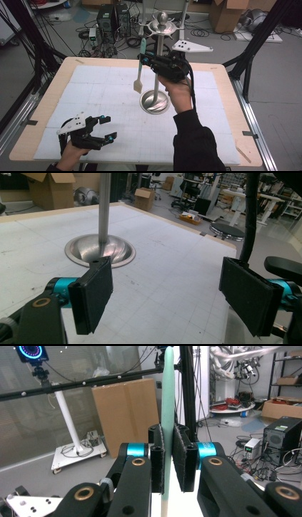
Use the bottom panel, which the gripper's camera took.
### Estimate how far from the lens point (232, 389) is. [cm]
287.6 centimetres

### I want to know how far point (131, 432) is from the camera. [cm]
196.4 centimetres

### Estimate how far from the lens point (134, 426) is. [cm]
196.0 centimetres

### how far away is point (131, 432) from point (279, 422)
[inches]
61.8 inches

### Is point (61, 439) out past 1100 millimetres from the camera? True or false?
true

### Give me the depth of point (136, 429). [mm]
1983 millimetres

